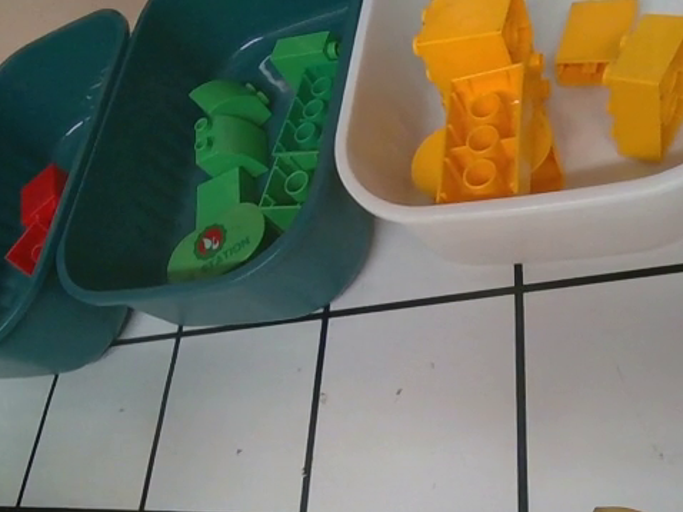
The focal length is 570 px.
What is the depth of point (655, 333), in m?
0.220
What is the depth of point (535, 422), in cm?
22.7
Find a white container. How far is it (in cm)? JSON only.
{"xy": [619, 206], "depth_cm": 18.7}
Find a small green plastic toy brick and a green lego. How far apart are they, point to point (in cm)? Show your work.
Small green plastic toy brick: at (295, 53), depth ≈ 32.4 cm
Green lego: at (232, 99), depth ≈ 34.1 cm
Gap across the image ≈ 4.6 cm
Depth gap = 34.1 - 32.4 = 1.7 cm
Straight-line distance = sqrt(gap across the image^2 + depth gap^2) = sqrt(4.6^2 + 1.7^2) = 4.9 cm
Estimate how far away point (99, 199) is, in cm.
31.0
